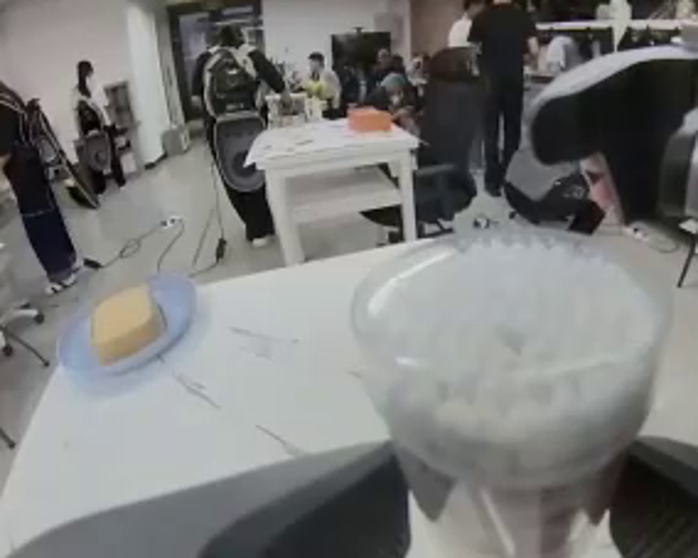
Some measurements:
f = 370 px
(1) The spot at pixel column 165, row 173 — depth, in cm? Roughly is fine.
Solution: 507 centimeters
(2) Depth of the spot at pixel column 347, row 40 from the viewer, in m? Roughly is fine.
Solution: 5.22 meters
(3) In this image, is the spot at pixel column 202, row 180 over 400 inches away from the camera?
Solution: Nope
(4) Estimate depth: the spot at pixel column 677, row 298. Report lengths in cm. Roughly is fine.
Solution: 140 centimeters
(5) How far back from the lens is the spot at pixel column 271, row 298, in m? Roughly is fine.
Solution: 0.66 meters
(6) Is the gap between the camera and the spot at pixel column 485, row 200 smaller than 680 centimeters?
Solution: Yep
